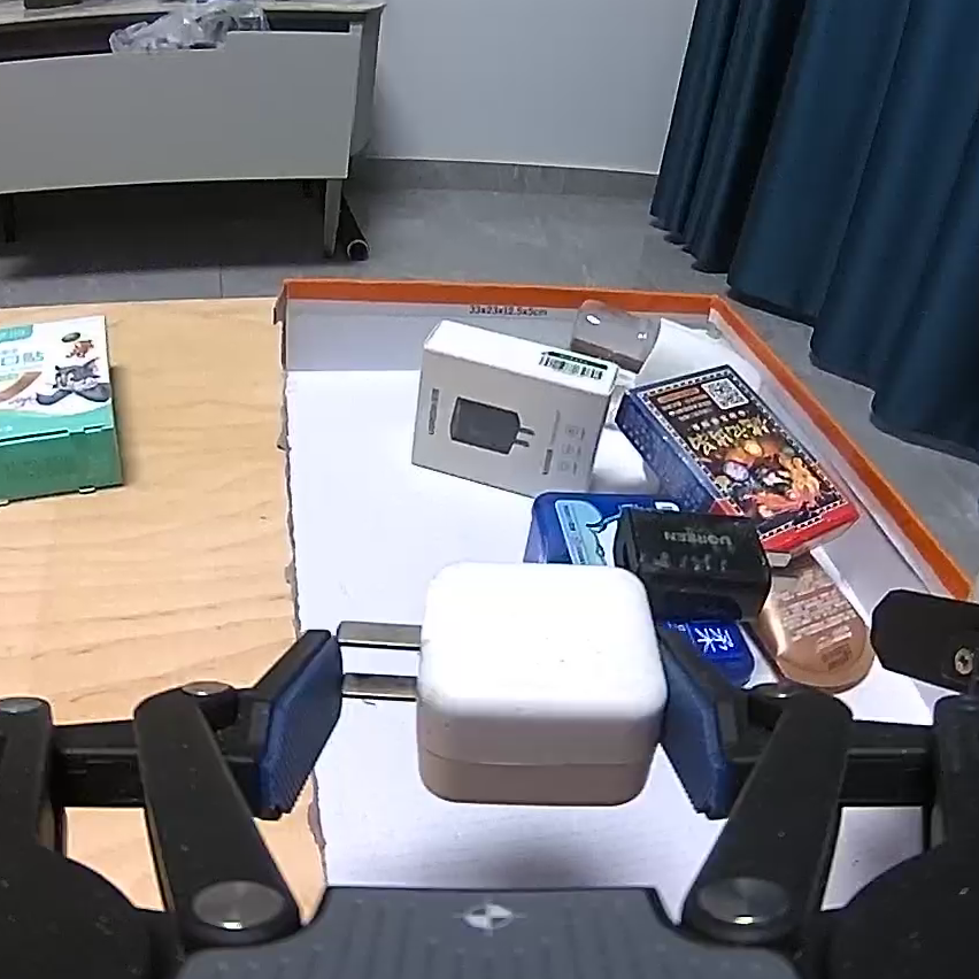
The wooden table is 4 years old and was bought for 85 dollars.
(1) How far away from the viewer does the white charger box near (516,405) sit?
Solution: 12.9 in
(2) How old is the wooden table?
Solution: 4 years old
(3) Please tell me the depth of the printed card box near (734,451) as seen from the camera.
Solution: 12.4 in
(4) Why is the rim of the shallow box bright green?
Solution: It isn't green; the rim is orange.
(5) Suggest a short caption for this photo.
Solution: Gripper holding a plug above a tray
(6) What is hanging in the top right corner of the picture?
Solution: It is a dark blue curtain.
(7) With the gripper opened to 6.6 in, will the white charger box near (516,405) fit between the fingers? Yes or no?
Solution: yes
(8) The white square charger near (541,680) — how wide is it in reality?
Solution: 1.5 in
